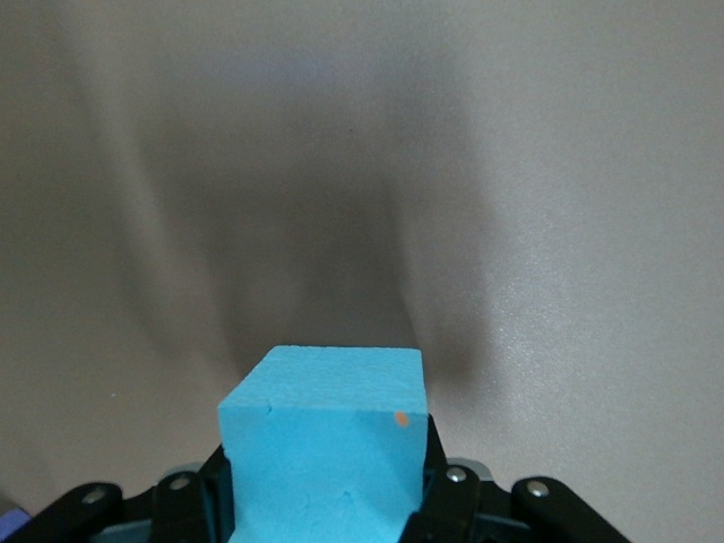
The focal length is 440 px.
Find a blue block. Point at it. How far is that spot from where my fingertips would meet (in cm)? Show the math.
Where the fingertips would meet: at (335, 432), depth ≈ 16.4 cm
Blue block: at (322, 424), depth ≈ 11.9 cm
Ahead = object depth - fingertip depth = 11.9 - 16.4 = -4.5 cm
Right of the fingertips ≈ -0.1 cm
Down from the fingertips ≈ -1.8 cm
Straight-line distance = sqrt(ahead^2 + right^2 + down^2) = sqrt((-4.5)^2 + (-0.1)^2 + (-1.8)^2) = 4.8 cm
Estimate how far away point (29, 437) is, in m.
0.196
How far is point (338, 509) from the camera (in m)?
0.123
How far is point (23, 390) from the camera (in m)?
0.193
